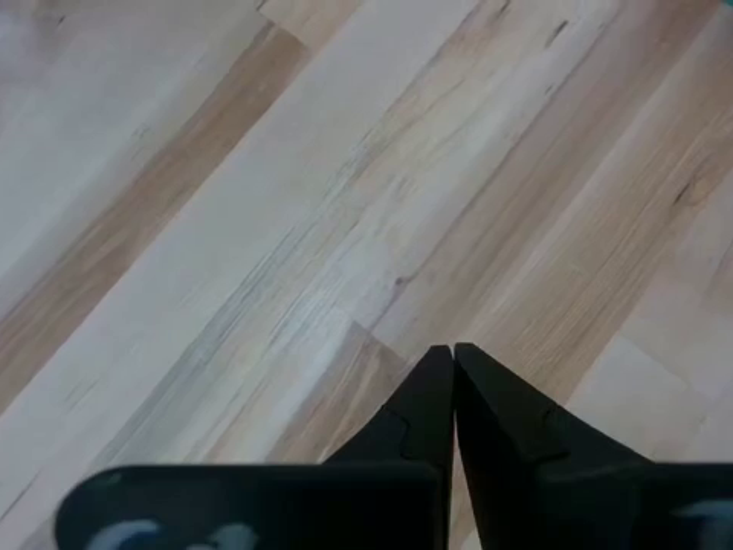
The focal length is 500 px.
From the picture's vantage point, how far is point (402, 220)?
0.685ft

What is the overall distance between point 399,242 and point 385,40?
0.318 feet

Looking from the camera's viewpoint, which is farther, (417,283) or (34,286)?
(34,286)

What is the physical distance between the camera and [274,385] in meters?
0.201

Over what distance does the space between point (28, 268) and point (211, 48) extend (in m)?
0.129

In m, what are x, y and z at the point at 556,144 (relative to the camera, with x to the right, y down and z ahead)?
(0.082, -0.056, 0.207)

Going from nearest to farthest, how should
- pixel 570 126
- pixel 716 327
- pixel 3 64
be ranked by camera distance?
1. pixel 716 327
2. pixel 570 126
3. pixel 3 64

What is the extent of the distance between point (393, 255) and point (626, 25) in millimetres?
149

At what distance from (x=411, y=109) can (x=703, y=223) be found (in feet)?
0.431

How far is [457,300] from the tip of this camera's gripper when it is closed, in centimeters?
9.3

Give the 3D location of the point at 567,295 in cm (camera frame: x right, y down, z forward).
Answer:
(8.1, 0.8, 19.2)

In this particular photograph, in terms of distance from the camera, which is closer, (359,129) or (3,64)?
(359,129)

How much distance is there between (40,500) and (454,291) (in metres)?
0.185

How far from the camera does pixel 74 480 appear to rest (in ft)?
0.671

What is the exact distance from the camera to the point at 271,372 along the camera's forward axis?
20.3 centimetres

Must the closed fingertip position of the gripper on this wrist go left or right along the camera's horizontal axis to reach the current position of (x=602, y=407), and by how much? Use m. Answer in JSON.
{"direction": "right", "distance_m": 0.072}

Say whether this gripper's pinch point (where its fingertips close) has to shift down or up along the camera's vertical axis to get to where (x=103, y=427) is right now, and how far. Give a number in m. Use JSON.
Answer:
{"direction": "down", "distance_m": 0.041}

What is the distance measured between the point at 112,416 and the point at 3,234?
0.326ft

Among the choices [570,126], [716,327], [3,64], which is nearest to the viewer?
[716,327]

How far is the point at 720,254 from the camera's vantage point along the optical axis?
0.187 metres

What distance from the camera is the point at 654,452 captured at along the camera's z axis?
17.6 cm

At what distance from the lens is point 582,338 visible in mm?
188

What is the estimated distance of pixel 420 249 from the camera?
20.5 centimetres

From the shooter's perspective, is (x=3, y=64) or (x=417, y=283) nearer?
(x=417, y=283)

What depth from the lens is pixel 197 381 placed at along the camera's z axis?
0.206m

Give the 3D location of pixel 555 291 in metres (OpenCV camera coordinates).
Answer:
(0.076, 0.006, 0.193)

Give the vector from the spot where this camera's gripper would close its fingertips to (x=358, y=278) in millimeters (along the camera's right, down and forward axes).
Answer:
(-22, -19, 98)
